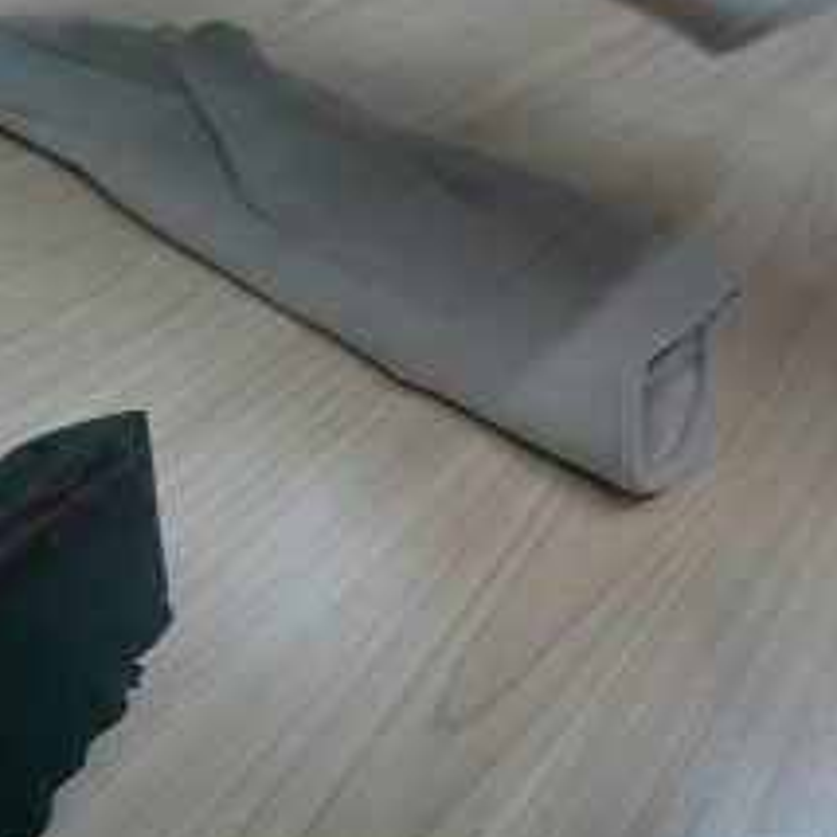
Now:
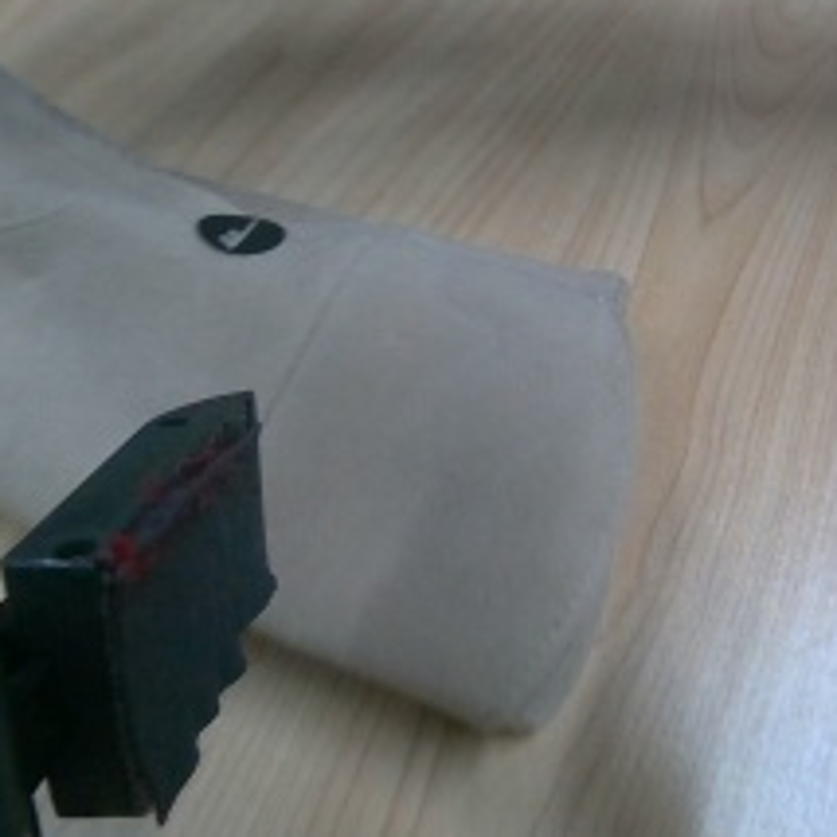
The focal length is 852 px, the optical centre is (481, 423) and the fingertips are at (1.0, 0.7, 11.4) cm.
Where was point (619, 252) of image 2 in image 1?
[745, 249]
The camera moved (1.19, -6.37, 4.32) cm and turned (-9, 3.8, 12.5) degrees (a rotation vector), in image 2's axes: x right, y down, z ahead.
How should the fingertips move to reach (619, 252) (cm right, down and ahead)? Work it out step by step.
Same point in image 1: (745, 249)
Lens distortion: small
Without the rotation = (745, 249) rotated by (9, -3.8, -12.5) degrees = (636, 59)
Parallax in y = 59 − 252 = -193 px
Pixels from centre = 59 − 423 = -364 px
Depth = (focal length × move down − pixels from centre × move ahead) ÷ parallax = (852 × (-6.37) − (-364) × 4.32) ÷ (-193) = (-5427.24 − (-1572.48)) ÷ (-193) = -3854.76 ÷ (-193) = 20.0 cm
Right of the camera = (x − centre x) × depth ÷ focal length = (619 − 481) × 20.0 ÷ 852 = 3.2 cm
Down from the camera = (y − centre y) × depth ÷ focal length = (252 − 423) × 20.0 ÷ 852 = -4.0 cm
From the fingertips = (right, down, depth) − fingertips = (3.2, -4.0, 20.0) − (1.0, 0.7, 11.4) = (2.2, -4.7, 8.6) cm
Is that point where the fingertips would close? no
